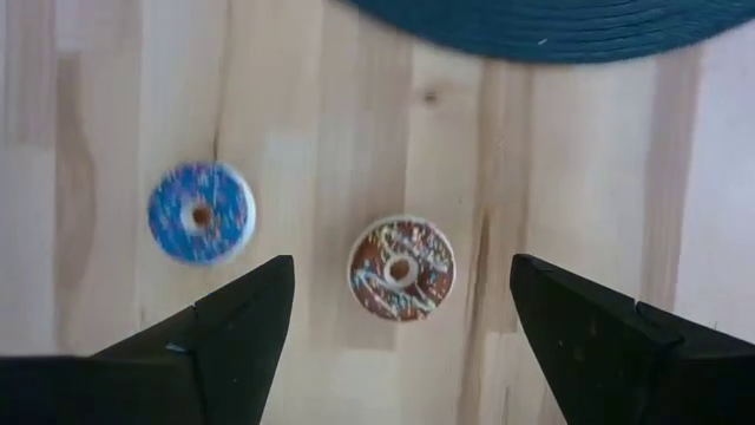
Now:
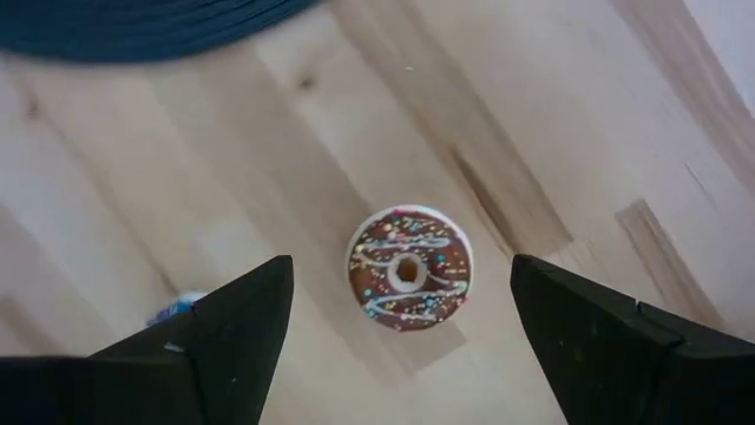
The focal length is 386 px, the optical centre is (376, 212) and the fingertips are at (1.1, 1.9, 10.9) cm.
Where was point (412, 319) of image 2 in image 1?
[381, 304]
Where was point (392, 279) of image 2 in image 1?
[386, 267]
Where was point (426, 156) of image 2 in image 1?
[468, 204]
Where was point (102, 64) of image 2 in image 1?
out of view
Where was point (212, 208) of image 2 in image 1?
[296, 126]
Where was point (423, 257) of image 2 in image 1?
[421, 268]
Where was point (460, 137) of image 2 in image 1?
[498, 208]
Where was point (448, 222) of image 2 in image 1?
[452, 257]
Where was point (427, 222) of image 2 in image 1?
[442, 247]
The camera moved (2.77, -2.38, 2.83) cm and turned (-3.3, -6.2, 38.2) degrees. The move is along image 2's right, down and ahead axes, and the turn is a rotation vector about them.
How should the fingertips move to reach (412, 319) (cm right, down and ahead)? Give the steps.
In image 1: (381, 304)
Lens distortion: small
Without the rotation = (381, 304) rotated by (3.3, 6.2, -38.2) degrees = (469, 247)
Disparity in y = 247 - 319 = -72 px
Pixels from centre = 247 - 212 = 35 px
Depth = (focal length * move down - pixels from centre * move ahead) / disparity = (386 * (-2.38) - 35 * 2.83) / (-72) = (-918.68 - 99.05) / (-72) = -1017.73 / (-72) = 14.1 cm
Right of the camera = (x - centre x) * depth / focal length = (412 - 376) * 14.1 / 386 = 1.3 cm
Down from the camera = (y - centre y) * depth / focal length = (319 - 212) * 14.1 / 386 = 3.9 cm
Offset = (right, down, depth) - fingertips = (1.3, 3.9, 14.1) - (1.1, 1.9, 10.9) = (0.2, 2.0, 3.2) cm
Would closing now pinch that exact spot? no
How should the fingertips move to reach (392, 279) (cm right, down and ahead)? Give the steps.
In image 1: (386, 267)
Lens distortion: small
Without the rotation = (386, 267) rotated by (3.3, 6.2, -38.2) degrees = (450, 215)
Disparity in y = 215 - 279 = -64 px
Pixels from centre = 215 - 212 = 3 px
Depth = (focal length * move down - pixels from centre * move ahead) / disparity = (386 * (-2.38) - 3 * 2.83) / (-64) = (-918.68 - 8.49) / (-64) = -927.17 / (-64) = 14.5 cm
Right of the camera = (x - centre x) * depth / focal length = (392 - 376) * 14.5 / 386 = 0.6 cm
Down from the camera = (y - centre y) * depth / focal length = (279 - 212) * 14.5 / 386 = 2.5 cm
Offset = (right, down, depth) - fingertips = (0.6, 2.5, 14.5) - (1.1, 1.9, 10.9) = (-0.5, 0.6, 3.6) cm
Would closing now pinch that exact spot? no
